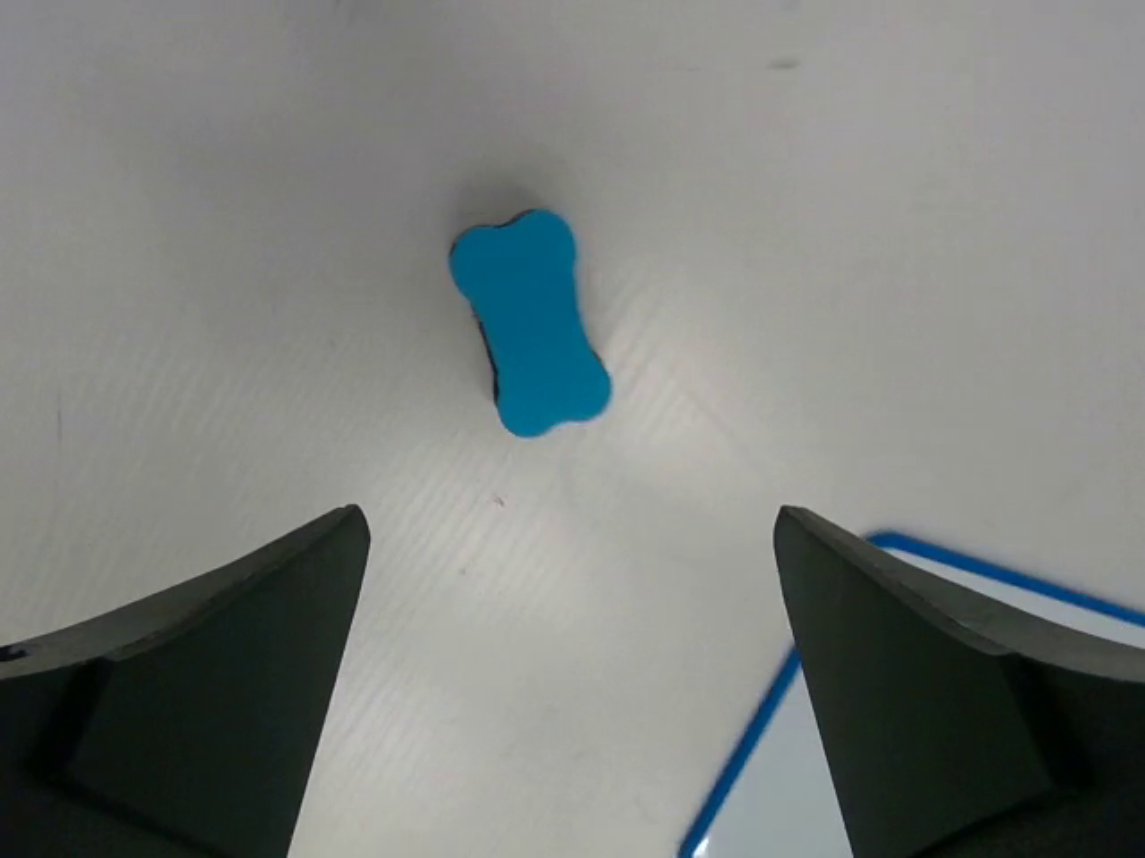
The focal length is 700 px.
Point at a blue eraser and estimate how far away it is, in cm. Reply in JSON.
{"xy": [514, 269], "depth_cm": 23.9}
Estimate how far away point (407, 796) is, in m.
0.313
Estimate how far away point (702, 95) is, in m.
0.247
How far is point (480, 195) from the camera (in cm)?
24.2
